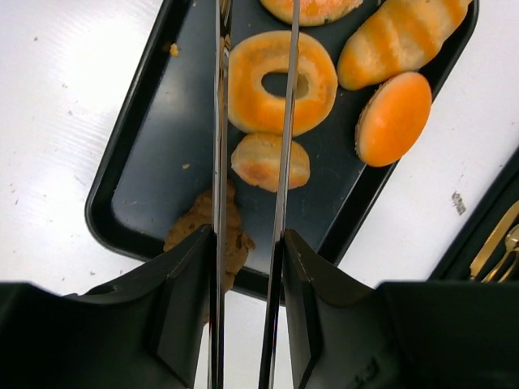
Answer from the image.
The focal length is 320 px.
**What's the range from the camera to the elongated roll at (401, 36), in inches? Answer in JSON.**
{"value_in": 9.7}

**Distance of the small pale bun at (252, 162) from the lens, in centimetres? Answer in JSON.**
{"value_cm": 23.7}

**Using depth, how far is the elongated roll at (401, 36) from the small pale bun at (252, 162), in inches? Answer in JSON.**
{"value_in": 6.0}

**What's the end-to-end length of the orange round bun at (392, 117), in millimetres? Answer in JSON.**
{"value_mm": 83}

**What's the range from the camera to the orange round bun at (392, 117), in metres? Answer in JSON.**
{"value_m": 0.261}

